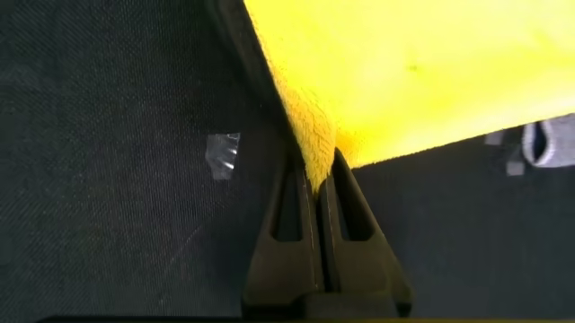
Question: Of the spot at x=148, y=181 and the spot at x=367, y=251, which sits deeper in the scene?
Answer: the spot at x=148, y=181

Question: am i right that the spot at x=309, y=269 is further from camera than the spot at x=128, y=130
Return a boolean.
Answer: false

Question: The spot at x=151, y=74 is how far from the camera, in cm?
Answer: 14.8 centimetres

